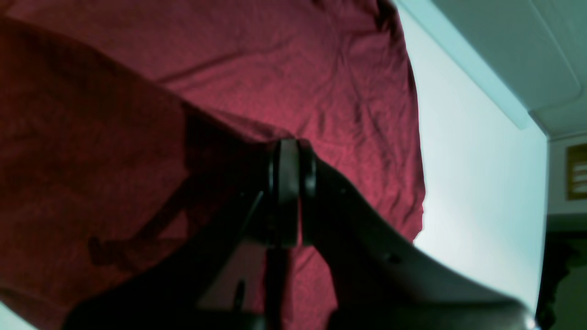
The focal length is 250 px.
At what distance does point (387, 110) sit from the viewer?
0.31 metres

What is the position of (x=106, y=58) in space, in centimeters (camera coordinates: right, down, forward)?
(-12.3, -7.0, 16.3)

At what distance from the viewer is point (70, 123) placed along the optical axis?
0.14m

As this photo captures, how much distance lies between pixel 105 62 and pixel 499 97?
599mm

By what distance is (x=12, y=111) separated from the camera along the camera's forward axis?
0.13 metres

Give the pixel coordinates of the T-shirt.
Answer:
(298, 69)

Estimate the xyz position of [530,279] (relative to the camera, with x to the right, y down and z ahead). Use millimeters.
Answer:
(392, 190, 411)

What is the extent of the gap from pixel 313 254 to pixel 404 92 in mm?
243

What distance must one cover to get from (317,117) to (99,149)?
0.595 ft

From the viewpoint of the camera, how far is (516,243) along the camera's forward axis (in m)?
0.41

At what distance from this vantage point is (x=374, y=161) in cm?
28.0

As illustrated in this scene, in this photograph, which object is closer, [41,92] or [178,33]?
[41,92]

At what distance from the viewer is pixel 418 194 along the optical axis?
0.987 feet

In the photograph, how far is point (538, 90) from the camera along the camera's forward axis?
0.46 metres

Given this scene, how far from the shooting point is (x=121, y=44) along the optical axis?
178 mm

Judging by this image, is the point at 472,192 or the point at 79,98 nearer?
the point at 79,98

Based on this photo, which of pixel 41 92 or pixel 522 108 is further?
pixel 522 108

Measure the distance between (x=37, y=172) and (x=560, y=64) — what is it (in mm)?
667
